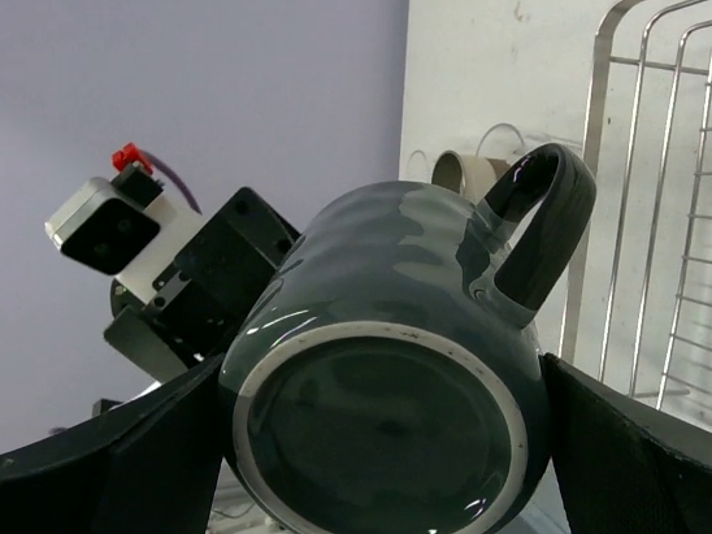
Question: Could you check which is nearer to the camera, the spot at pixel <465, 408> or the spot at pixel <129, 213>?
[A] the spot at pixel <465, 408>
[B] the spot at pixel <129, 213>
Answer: [A] the spot at pixel <465, 408>

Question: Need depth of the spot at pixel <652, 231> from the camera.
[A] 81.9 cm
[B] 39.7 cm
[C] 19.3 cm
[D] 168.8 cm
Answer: [B] 39.7 cm

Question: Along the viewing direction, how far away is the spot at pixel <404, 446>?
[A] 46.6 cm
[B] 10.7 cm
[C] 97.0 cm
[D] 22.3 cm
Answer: [B] 10.7 cm

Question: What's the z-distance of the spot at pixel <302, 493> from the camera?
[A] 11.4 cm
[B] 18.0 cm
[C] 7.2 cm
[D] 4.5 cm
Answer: [A] 11.4 cm

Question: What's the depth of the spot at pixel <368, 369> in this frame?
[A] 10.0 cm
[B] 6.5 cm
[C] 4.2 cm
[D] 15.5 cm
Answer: [A] 10.0 cm

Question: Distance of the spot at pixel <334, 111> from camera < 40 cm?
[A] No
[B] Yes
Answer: [A] No

